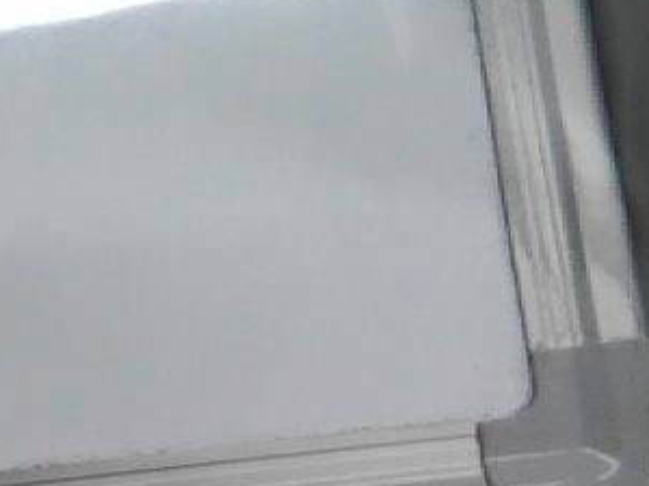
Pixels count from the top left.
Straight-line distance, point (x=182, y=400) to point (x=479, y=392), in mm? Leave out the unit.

52

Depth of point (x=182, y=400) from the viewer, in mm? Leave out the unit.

183

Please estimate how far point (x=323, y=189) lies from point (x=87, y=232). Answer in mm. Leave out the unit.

44

